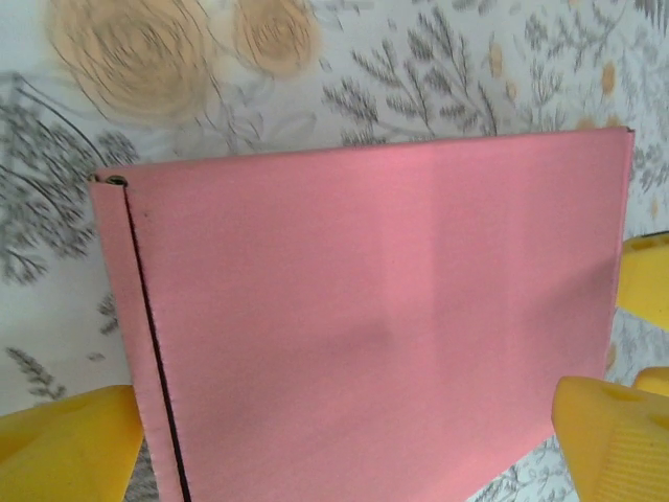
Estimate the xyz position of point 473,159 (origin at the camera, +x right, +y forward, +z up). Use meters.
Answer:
(0.040, 0.121, 0.027)

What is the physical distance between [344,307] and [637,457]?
64 millimetres

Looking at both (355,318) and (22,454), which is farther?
(355,318)

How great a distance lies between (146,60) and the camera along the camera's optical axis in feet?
0.354

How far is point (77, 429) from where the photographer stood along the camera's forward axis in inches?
2.91

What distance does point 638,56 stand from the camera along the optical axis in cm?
29.4

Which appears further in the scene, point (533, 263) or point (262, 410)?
point (533, 263)

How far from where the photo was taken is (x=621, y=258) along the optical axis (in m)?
0.181

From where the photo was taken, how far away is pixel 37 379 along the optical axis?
0.099 m

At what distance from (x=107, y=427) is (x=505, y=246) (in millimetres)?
122

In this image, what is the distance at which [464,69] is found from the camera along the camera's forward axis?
183 mm

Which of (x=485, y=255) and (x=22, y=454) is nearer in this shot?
(x=22, y=454)

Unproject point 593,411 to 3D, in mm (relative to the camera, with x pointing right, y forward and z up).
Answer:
(50, 80, -32)

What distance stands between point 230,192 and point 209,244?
1.1 centimetres

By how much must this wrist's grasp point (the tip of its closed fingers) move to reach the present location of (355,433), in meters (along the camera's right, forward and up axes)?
(0.003, 0.020, -0.017)

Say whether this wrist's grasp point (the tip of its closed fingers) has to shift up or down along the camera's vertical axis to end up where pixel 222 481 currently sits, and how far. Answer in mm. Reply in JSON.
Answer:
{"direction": "down", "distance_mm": 18}

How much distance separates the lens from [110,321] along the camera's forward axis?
0.108m

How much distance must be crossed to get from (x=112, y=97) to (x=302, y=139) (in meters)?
0.057

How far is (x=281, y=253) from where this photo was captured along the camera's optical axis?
92 mm

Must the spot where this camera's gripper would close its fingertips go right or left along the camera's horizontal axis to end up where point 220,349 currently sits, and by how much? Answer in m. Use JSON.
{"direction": "left", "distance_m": 0.027}

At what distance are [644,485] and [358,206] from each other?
0.249 ft

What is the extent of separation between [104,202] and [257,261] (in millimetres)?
31

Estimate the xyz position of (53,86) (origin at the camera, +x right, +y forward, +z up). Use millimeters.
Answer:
(-68, 97, 40)

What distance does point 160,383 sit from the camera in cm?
8.2

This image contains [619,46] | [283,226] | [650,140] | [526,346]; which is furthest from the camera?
[650,140]

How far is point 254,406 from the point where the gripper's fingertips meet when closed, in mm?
21

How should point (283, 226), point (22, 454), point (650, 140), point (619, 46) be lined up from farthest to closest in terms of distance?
point (650, 140) > point (619, 46) > point (283, 226) > point (22, 454)
